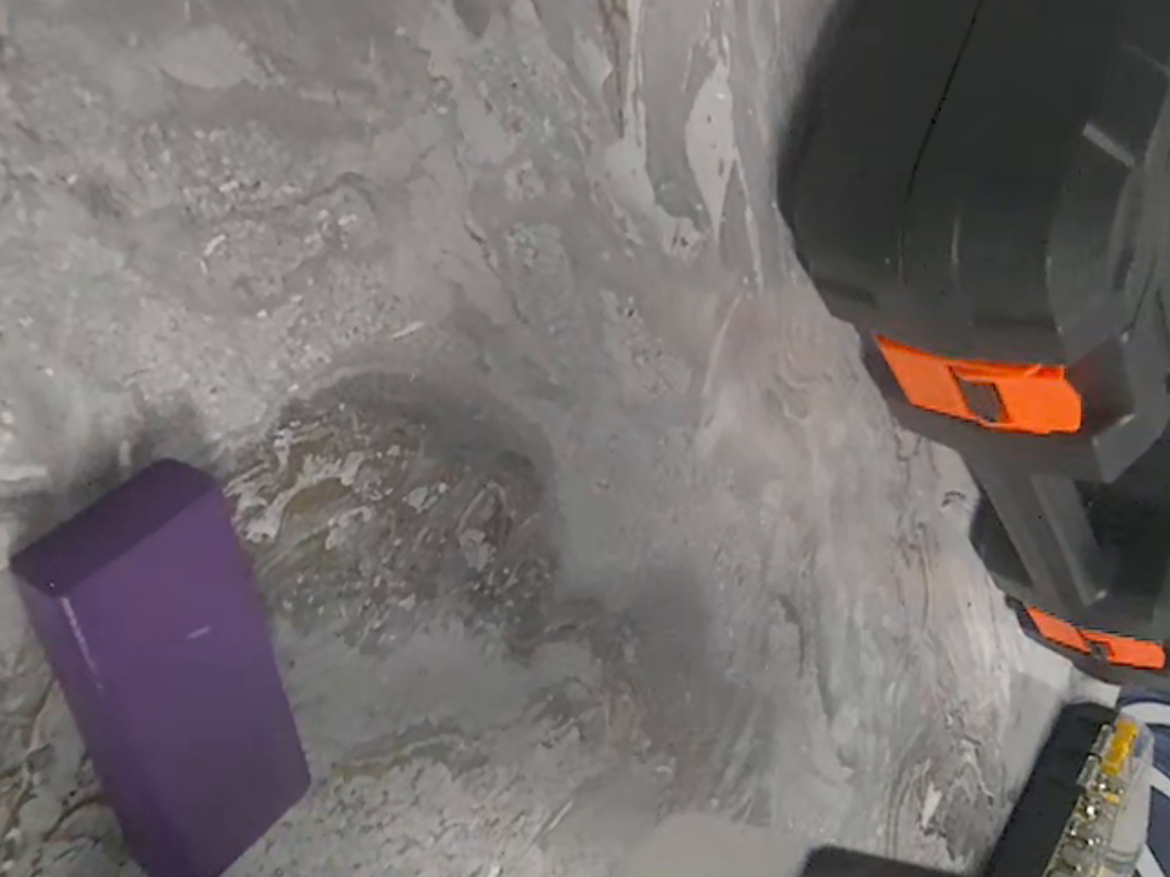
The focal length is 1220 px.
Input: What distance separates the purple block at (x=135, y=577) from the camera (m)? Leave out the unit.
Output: 0.17
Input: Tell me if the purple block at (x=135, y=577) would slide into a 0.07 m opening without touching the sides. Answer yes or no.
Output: yes
